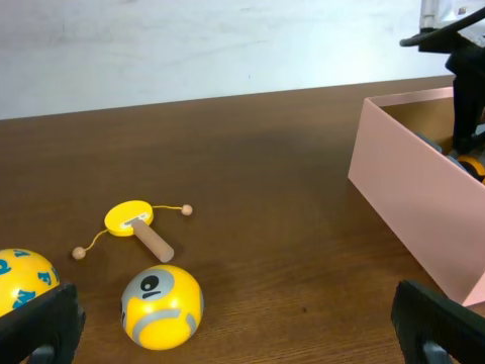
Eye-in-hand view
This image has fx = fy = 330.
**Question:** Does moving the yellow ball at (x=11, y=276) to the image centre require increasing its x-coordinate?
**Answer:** yes

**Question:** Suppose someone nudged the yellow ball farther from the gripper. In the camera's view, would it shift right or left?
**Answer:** left

